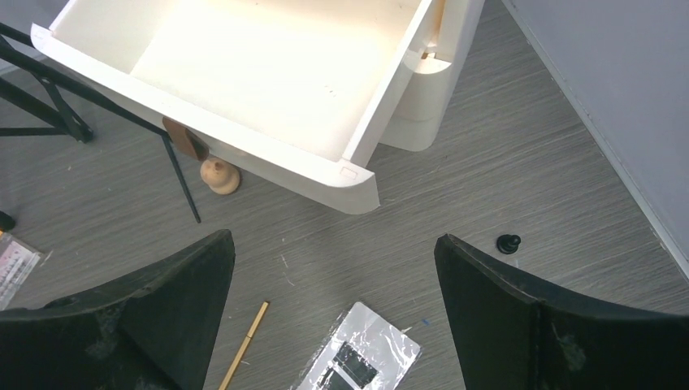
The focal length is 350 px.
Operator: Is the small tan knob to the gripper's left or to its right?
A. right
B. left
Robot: B
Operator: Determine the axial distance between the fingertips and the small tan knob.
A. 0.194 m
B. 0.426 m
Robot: A
